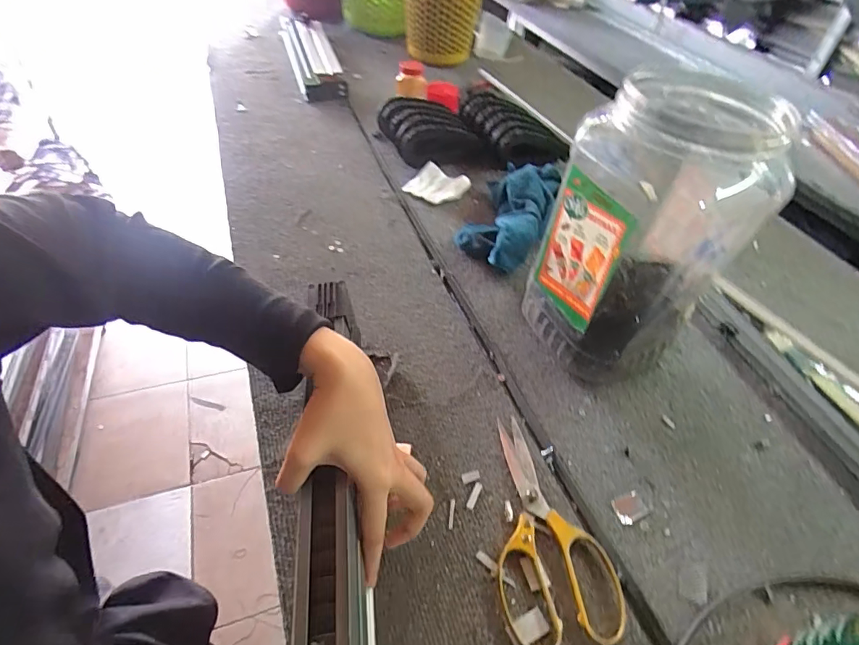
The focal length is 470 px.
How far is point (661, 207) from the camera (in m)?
0.408
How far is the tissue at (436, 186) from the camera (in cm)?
76.0
